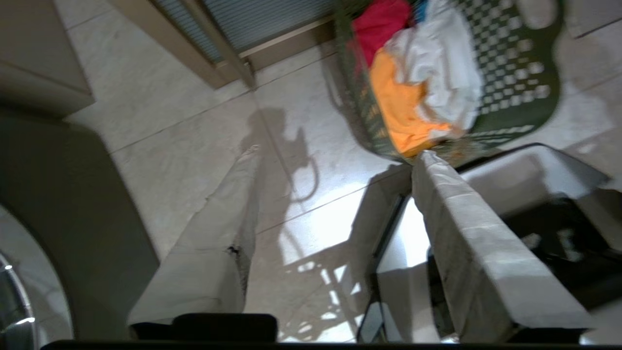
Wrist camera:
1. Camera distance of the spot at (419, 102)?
It's 26.8 in away.
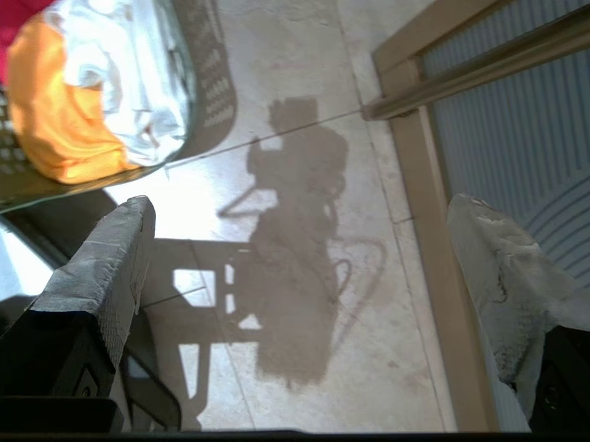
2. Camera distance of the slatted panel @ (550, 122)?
It's 15.3 in away.
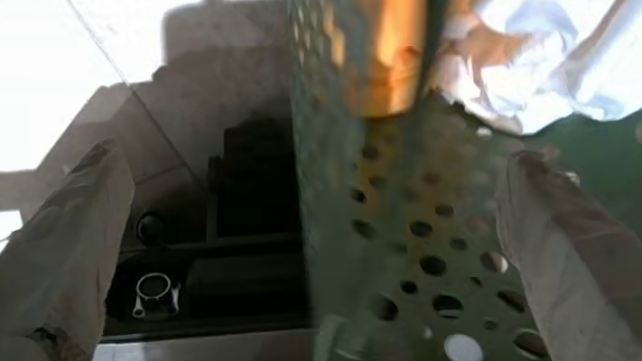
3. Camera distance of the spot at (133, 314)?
It's 14.9 in away.
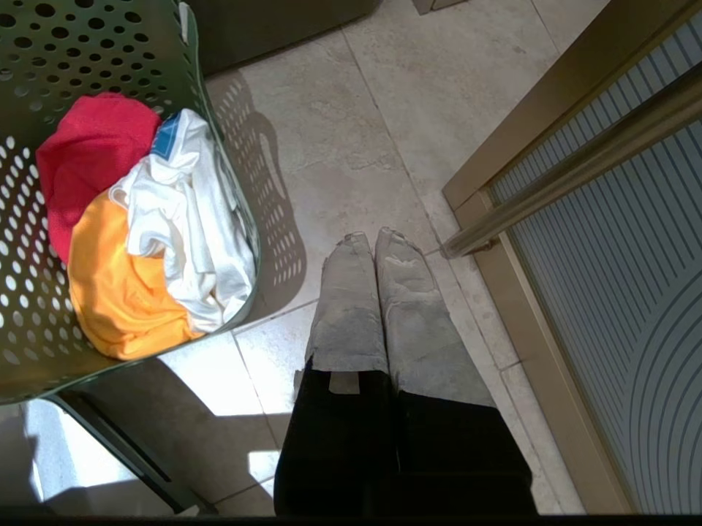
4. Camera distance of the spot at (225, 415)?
It's 25.7 in away.
